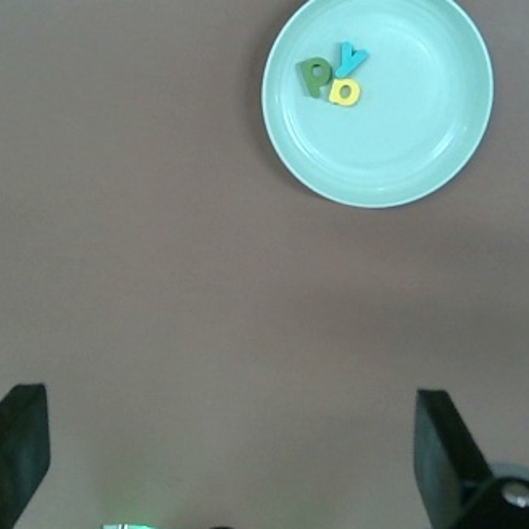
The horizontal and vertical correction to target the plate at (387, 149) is 11.4 centimetres to the right and 3.6 centimetres up.
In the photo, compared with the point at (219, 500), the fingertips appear higher.
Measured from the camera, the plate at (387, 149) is 56.6 centimetres away.
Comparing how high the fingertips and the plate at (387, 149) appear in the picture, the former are lower.
